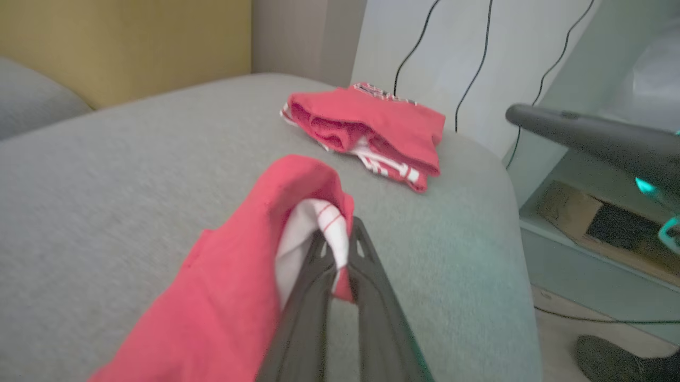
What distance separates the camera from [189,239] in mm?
169

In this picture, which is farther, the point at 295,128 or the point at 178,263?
the point at 295,128

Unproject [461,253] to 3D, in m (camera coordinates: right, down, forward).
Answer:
(0.110, 0.047, 0.233)

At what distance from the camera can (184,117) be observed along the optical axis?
1.007ft

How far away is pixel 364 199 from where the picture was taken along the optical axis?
0.252 m

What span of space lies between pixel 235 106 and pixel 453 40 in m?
0.668

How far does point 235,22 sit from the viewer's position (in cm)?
52.4

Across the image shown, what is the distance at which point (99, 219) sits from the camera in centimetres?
16.6

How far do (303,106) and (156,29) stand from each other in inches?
12.61

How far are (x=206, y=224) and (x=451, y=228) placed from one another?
0.219m

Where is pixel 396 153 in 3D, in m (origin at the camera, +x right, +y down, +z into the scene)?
(0.060, -0.052, 0.276)

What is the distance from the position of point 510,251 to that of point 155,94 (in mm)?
568

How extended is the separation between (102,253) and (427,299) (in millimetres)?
212

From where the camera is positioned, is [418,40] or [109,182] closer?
[109,182]

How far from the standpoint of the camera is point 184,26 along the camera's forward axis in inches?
16.64

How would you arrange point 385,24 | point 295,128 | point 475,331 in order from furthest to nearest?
point 385,24, point 295,128, point 475,331

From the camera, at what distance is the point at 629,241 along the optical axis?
2.215 feet

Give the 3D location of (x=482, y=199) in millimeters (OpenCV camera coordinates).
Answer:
(174, -4, 313)

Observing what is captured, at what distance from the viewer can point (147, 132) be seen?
10.45 inches

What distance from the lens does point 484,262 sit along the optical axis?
0.232 m

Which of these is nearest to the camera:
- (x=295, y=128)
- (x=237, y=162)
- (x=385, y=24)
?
(x=237, y=162)

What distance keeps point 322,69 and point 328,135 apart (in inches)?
16.45

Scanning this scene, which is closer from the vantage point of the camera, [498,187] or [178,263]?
[178,263]
